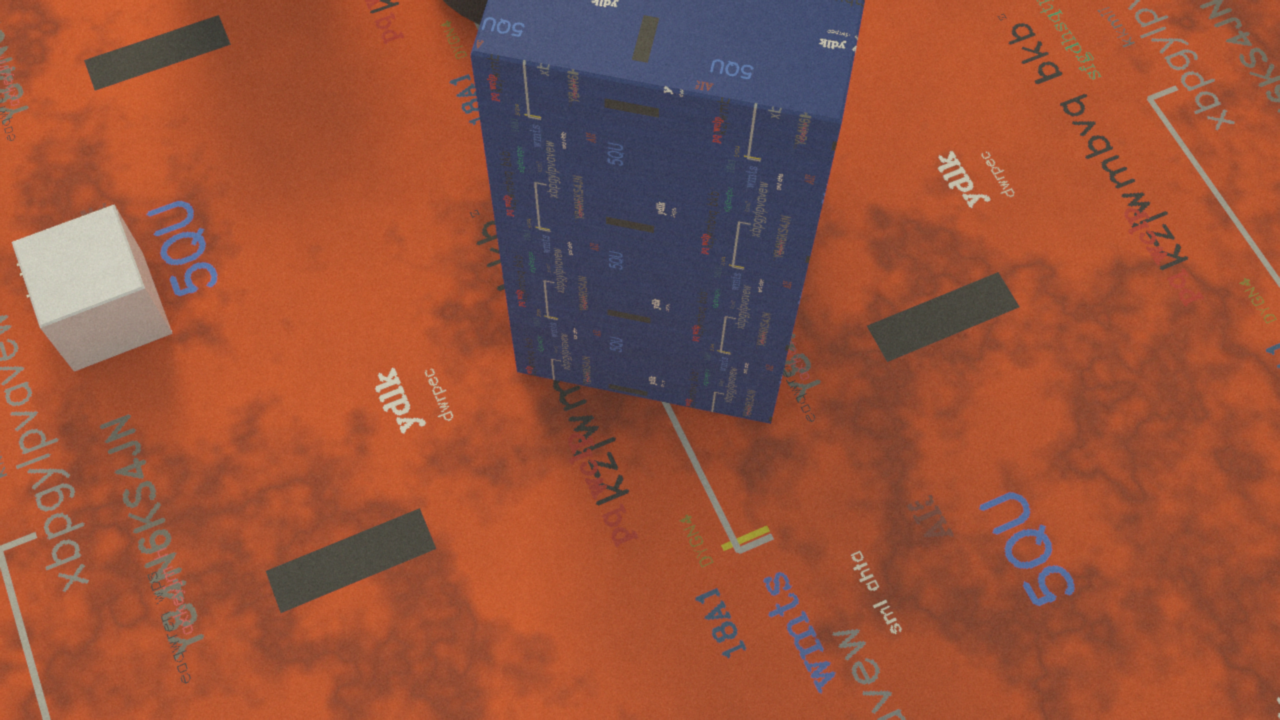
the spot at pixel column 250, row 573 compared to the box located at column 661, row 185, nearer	the box located at column 661, row 185
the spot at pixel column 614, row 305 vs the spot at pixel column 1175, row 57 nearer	the spot at pixel column 614, row 305
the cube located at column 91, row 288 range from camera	20 inches
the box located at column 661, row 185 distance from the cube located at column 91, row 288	9 inches
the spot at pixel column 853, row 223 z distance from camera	22 inches
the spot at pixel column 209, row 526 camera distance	20 inches
